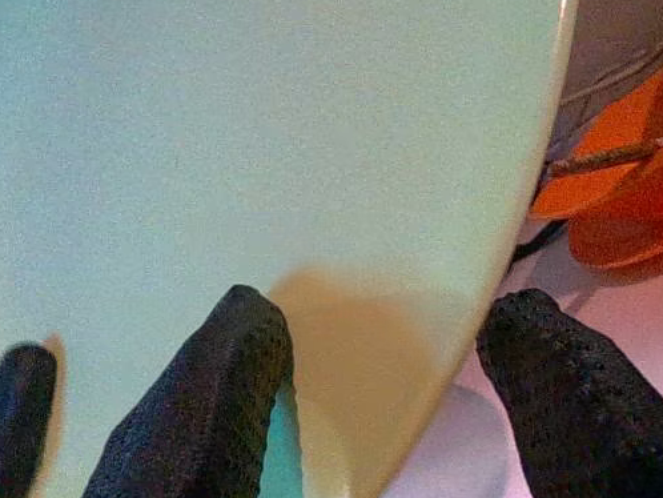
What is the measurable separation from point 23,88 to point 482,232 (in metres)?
0.18

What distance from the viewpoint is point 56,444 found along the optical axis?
15.2 centimetres

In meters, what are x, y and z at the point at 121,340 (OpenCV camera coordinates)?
(-0.058, 0.025, 0.149)

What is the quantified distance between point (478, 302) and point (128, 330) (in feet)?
0.33

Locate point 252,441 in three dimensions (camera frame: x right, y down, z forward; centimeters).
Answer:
(-1.1, 2.8, 7.6)

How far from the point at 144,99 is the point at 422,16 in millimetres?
90

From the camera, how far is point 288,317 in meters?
0.11

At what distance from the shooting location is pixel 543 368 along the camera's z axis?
0.258 feet

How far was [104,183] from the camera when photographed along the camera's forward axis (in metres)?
0.16

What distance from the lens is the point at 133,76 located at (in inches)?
6.40

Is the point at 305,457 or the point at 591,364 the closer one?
the point at 591,364

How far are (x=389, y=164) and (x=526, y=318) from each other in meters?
0.04

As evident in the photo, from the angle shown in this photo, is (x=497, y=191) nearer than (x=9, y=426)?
Yes

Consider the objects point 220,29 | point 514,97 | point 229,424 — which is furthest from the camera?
point 220,29

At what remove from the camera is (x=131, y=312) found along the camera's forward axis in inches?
5.81

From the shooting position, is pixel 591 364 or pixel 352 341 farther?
pixel 352 341

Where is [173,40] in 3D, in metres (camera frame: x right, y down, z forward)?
(-0.044, -0.058, 0.153)

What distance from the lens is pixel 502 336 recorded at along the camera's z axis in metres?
0.09

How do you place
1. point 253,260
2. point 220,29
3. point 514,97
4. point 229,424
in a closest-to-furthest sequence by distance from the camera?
point 229,424, point 514,97, point 253,260, point 220,29

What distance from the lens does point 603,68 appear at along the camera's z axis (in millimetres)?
504

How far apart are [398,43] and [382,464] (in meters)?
0.08

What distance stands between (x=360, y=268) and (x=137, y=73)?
0.10 m

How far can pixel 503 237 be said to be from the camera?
0.09m
